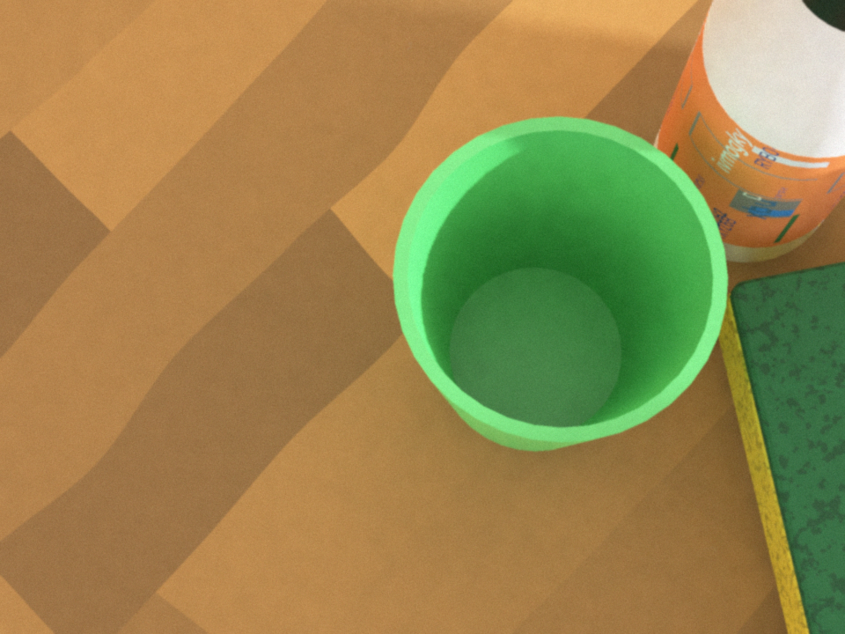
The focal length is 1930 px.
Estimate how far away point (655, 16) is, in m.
0.499
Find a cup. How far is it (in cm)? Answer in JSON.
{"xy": [559, 282], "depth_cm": 48.0}
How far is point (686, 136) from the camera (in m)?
0.436
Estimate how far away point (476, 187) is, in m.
0.421
